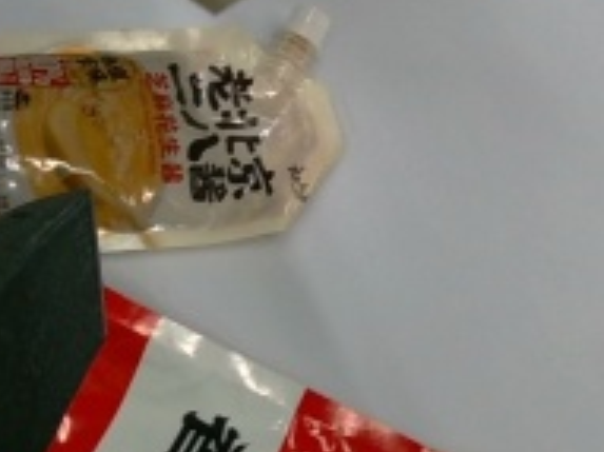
**Estimate the distance between the camera and the spouted yellow-and-red packet at x=124, y=156.**
Approx. 9.6 inches

**I want to know how far the spouted yellow-and-red packet at x=124, y=156 is from the spot at pixel x=330, y=279.**
Approx. 3.6 inches

**Is the spot at pixel x=26, y=74 or is the spot at pixel x=589, y=387 the farther one from the camera?**
The spot at pixel x=589, y=387

**Tell me the distance between the camera and the spot at pixel x=49, y=52.**
Approx. 10.0 inches

**Which object lies further away from the lens, the spot at pixel x=561, y=276 or the spot at pixel x=333, y=346?**
The spot at pixel x=561, y=276

**Need depth of the spot at pixel x=517, y=244 from the camera.**
Approx. 11.8 inches

